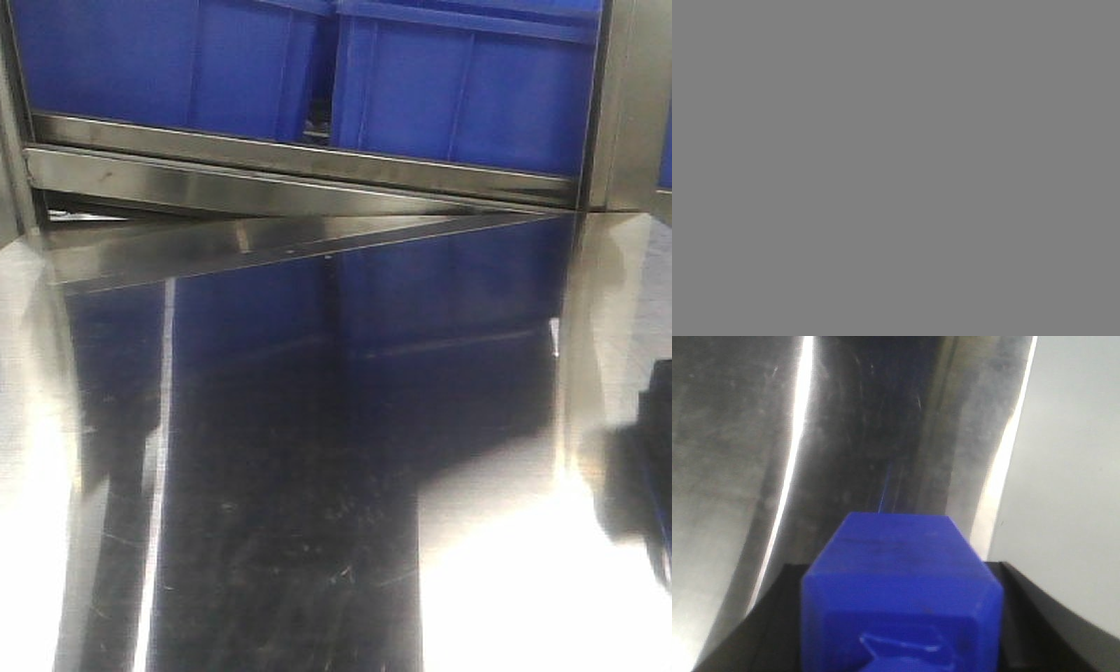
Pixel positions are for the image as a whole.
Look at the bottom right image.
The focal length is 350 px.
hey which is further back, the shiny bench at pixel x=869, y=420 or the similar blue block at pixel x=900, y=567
The shiny bench.

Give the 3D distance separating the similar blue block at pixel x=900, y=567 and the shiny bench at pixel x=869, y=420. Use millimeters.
154 mm.

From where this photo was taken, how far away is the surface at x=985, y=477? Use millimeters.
217 mm.

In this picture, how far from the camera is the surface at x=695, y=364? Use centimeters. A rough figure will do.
22 cm.

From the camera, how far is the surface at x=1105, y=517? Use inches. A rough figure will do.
37 in.

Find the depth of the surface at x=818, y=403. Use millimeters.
217 mm.

